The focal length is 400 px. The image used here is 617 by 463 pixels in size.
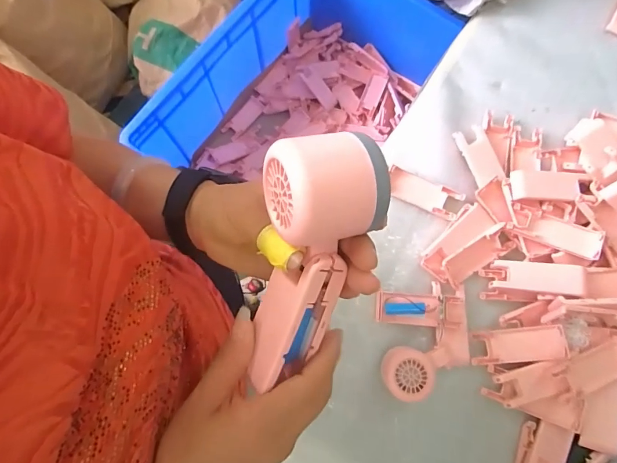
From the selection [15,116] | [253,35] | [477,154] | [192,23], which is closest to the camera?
[15,116]

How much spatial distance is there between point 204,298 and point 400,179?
30.1 centimetres

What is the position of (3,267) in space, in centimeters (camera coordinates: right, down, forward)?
(-14.7, 1.7, 19.1)

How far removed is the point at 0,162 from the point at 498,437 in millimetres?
549

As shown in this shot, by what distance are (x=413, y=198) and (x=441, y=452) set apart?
31.6 cm

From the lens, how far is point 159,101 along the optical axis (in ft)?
2.15

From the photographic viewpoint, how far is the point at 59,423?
20.2 centimetres

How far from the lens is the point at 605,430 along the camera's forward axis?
1.483 ft

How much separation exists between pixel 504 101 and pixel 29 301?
1.969 ft

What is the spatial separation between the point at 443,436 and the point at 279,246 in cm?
38.9

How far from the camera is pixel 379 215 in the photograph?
0.744 ft

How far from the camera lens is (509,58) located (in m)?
0.58

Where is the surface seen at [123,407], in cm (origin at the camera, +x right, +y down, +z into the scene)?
(-11.1, 10.6, 23.8)

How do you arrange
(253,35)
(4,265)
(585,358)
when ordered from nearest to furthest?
1. (4,265)
2. (585,358)
3. (253,35)

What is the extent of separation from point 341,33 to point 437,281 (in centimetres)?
61.5

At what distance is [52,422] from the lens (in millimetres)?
199

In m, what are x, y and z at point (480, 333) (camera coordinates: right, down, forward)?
(0.214, 0.127, 0.491)

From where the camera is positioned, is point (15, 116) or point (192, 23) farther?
point (192, 23)

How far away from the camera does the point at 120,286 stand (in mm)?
254

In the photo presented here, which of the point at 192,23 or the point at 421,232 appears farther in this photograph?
the point at 192,23

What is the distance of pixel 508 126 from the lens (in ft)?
1.80

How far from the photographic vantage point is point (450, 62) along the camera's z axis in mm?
574
